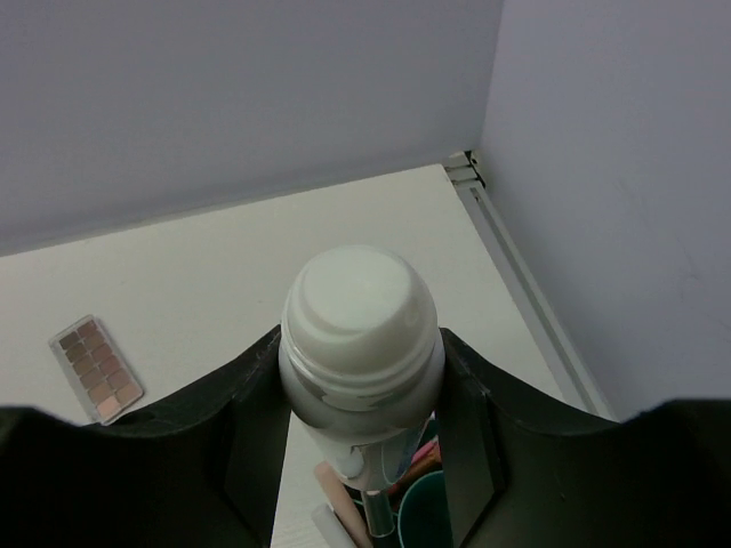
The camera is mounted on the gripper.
Q: Is it the case that the round teal tub located at (425, 512) lies farther from the camera than the small whitish bottle located at (361, 332)?
A: Yep
Q: What's the as-the-crow-flies distance from the round teal tub located at (425, 512) to the small whitish bottle located at (361, 332) in mm?
A: Approximately 241 mm
Q: How far away from the viewer does the metal rail located at (514, 263) sit in mm?
A: Approximately 540 mm
Q: what depth is point (372, 208) at
(Unit: mm)
A: Approximately 587 mm
Q: camera to point (314, 393) distance pls
(Unit: mm)
A: Approximately 103 mm
Q: Which would the camera see as farther away: point (57, 305) or point (257, 510)?
A: Point (57, 305)
Q: Camera distance of point (85, 96) in mm?
A: Approximately 490 mm
Q: What's the length of the vector from the metal rail located at (514, 263) to point (85, 96) in mm?
A: Approximately 524 mm
